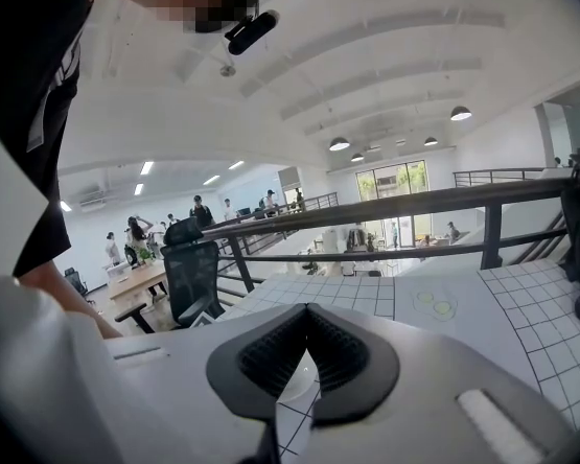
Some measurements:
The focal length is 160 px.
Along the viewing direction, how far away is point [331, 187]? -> 21 ft
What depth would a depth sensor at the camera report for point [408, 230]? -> 18 ft
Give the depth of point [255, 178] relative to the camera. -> 18 ft
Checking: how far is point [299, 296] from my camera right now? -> 2 ft
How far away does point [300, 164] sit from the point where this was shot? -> 15 ft
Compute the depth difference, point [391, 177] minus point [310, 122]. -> 3 ft
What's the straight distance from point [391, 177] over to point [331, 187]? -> 8 ft
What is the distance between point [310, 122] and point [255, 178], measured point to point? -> 9 ft
